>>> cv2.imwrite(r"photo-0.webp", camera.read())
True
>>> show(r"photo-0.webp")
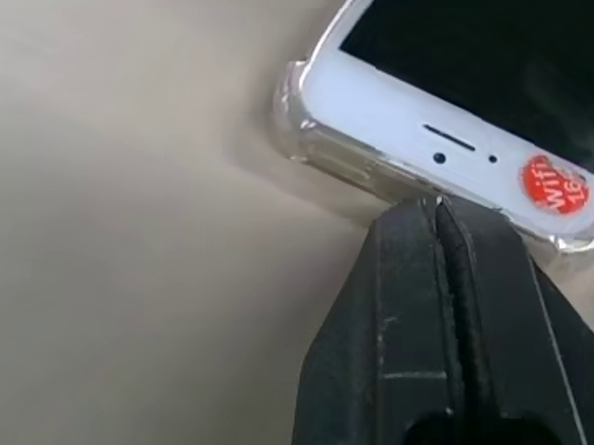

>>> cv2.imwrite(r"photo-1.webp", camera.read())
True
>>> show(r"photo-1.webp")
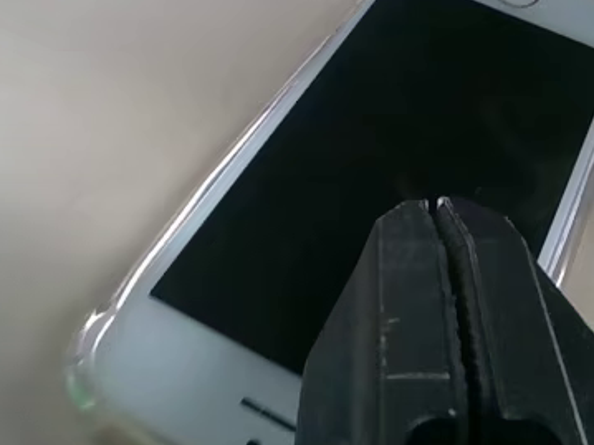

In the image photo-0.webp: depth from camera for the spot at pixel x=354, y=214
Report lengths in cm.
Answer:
11.0 cm
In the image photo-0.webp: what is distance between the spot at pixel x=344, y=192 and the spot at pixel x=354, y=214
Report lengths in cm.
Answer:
0.4 cm
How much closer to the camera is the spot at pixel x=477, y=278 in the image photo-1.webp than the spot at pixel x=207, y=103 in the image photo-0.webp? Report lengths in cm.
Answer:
4.8 cm
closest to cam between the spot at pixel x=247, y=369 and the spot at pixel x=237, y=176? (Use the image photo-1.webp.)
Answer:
The spot at pixel x=247, y=369
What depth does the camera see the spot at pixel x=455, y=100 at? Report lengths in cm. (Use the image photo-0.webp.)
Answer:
11.1 cm
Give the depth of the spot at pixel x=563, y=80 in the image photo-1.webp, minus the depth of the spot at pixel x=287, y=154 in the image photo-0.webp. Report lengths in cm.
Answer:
2.0 cm
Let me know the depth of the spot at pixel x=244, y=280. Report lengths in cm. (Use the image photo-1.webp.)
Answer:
10.6 cm
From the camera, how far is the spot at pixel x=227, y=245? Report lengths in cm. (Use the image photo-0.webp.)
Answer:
10.5 cm
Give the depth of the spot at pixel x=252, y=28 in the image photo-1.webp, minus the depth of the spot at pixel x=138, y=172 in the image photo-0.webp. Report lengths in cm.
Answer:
3.6 cm
